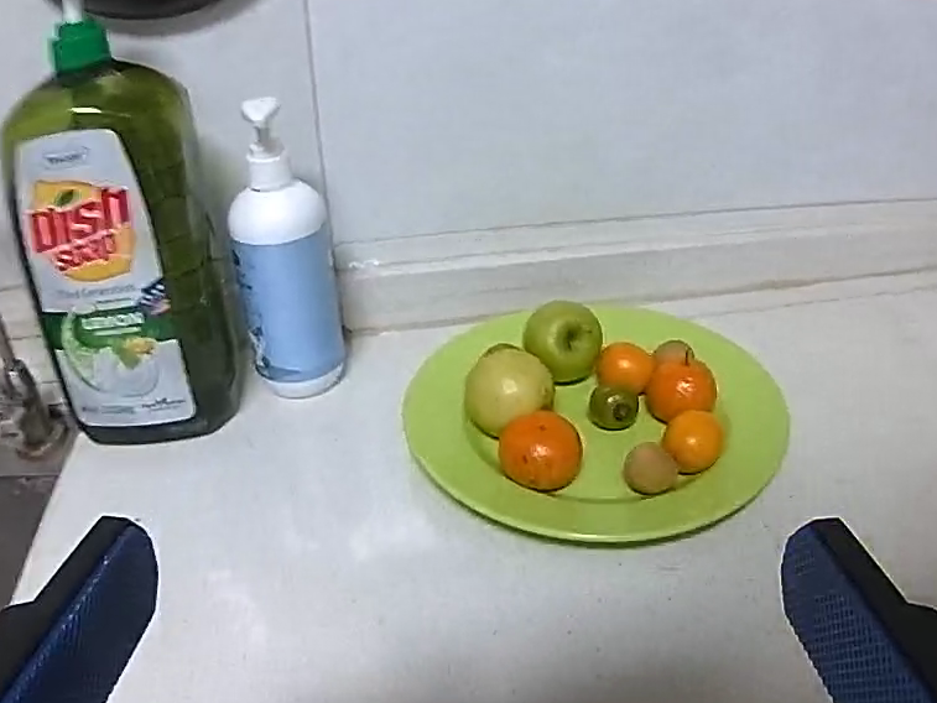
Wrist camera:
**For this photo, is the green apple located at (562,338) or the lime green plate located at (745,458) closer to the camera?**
The lime green plate

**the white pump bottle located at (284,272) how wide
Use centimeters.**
About 5.8 centimeters

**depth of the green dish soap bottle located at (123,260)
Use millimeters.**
About 375 millimeters

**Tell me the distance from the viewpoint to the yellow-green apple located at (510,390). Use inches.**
About 16.0 inches

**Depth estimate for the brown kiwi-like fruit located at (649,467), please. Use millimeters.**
About 373 millimeters

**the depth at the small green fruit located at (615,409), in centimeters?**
About 42.4 centimeters

